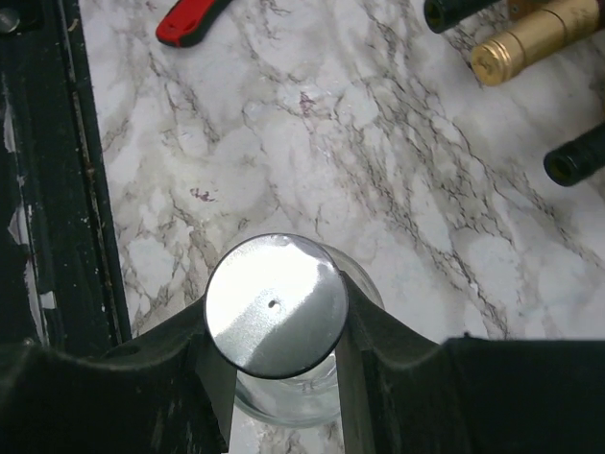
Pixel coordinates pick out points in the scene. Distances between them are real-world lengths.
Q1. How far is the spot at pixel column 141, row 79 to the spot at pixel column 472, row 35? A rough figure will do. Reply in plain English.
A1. Looks like 34 centimetres.

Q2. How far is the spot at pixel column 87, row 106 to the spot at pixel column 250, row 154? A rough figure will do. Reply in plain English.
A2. Looks like 18 centimetres.

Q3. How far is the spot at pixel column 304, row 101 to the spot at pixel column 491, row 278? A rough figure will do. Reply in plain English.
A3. Looks like 24 centimetres.

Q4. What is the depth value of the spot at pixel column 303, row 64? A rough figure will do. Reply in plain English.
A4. 38 centimetres from the camera.

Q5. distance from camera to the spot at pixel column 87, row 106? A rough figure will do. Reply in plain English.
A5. Approximately 39 centimetres.

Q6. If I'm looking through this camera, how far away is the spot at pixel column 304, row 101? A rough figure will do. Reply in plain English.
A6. Around 37 centimetres.

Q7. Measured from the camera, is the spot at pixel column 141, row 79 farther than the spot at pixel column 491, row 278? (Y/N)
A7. Y.

